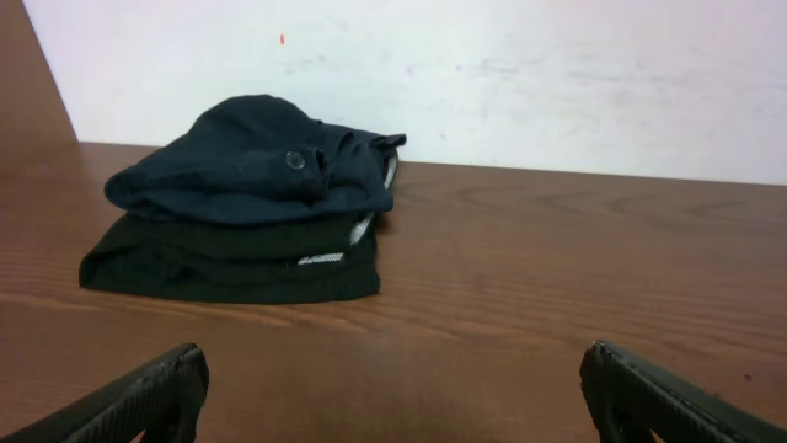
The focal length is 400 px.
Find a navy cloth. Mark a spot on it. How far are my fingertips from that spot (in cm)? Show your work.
Where the fingertips would meet: pixel (393, 363), depth ≈ 9.5 cm
Navy cloth: pixel (263, 166), depth ≈ 36.2 cm
Forward = object depth - fingertip depth = 36.2 - 9.5 = 26.7 cm
Right of the fingertips ≈ -12.0 cm
Down from the fingertips ≈ -8.4 cm
Straight-line distance = √(forward² + right² + down²) = √(26.7² + (-12.0)² + (-8.4)²) = 30.5 cm
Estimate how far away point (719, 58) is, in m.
0.513
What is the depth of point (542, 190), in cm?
55.3
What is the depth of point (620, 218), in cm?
49.4
